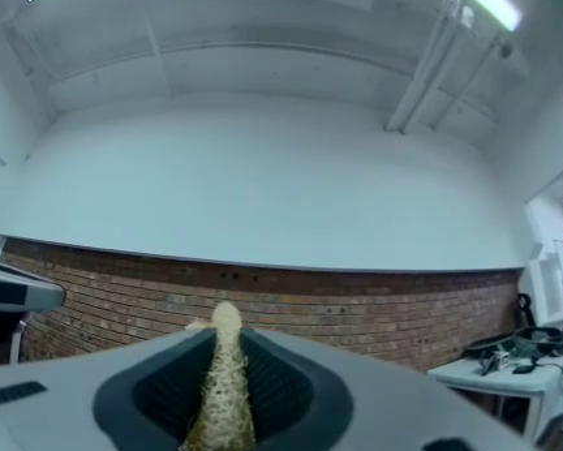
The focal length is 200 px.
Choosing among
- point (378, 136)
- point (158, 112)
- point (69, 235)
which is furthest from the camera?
point (378, 136)

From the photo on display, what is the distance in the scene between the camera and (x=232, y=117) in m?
1.53

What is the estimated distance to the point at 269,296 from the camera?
1.11 meters

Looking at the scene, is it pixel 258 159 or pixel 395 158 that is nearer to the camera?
pixel 258 159

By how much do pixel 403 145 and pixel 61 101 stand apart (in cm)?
375.5

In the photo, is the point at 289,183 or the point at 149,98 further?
the point at 149,98

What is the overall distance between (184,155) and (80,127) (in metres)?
1.47

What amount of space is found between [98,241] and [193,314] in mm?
769

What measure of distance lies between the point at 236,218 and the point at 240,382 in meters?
1.08

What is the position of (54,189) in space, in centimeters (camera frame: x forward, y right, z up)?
(94.0, -184.2, 33.0)

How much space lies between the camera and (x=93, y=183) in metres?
1.04

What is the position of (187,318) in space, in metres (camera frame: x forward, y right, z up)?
(0.954, -0.510, -0.533)

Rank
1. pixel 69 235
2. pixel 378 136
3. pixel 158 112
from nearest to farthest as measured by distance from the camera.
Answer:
1. pixel 69 235
2. pixel 158 112
3. pixel 378 136

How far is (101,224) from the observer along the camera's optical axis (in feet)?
3.06

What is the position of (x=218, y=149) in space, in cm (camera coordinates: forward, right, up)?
(134.9, -44.5, 57.0)

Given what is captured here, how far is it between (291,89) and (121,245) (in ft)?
6.54

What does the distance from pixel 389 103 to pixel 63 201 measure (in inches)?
126.72

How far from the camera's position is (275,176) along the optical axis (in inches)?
51.96

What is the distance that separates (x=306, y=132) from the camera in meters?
1.59

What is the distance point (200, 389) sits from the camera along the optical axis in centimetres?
7.9

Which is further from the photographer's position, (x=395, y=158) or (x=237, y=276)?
(x=395, y=158)

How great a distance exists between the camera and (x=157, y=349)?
6.5cm

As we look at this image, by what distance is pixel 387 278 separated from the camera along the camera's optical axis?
130.9cm
